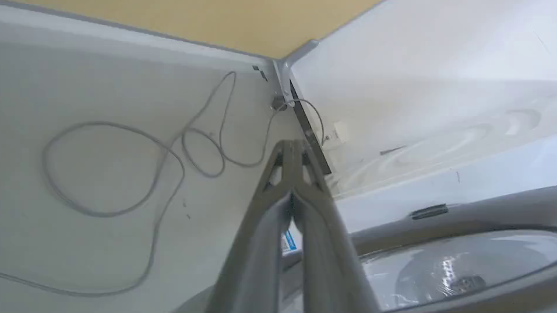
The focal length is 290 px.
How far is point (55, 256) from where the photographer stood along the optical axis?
490 mm

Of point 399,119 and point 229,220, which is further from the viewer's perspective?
point 399,119

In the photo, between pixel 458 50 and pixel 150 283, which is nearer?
pixel 150 283

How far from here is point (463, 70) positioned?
879 mm

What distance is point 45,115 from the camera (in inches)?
21.56

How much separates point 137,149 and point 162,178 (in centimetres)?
8.4

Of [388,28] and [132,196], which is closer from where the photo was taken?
[132,196]

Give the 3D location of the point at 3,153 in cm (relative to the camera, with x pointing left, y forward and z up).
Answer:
(45.7, 48.3, 0.5)

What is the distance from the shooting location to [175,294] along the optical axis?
60.7 cm

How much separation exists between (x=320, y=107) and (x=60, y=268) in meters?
0.991

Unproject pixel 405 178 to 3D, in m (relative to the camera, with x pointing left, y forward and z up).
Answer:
(-0.285, 0.631, -0.052)

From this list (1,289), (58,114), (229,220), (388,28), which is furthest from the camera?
(388,28)

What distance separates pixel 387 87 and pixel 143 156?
0.846m

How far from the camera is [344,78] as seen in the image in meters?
1.136

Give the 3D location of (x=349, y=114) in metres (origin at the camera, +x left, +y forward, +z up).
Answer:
(-0.287, 1.146, 0.170)

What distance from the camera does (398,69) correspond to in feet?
3.289

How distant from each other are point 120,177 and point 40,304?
241 millimetres

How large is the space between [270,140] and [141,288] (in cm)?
57.9

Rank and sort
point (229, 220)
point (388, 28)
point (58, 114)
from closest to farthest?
point (58, 114), point (229, 220), point (388, 28)

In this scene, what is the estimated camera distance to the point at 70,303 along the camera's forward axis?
483 mm

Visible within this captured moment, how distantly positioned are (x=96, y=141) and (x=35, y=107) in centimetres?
11.9

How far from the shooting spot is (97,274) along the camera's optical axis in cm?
52.5

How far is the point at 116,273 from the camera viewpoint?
546 mm
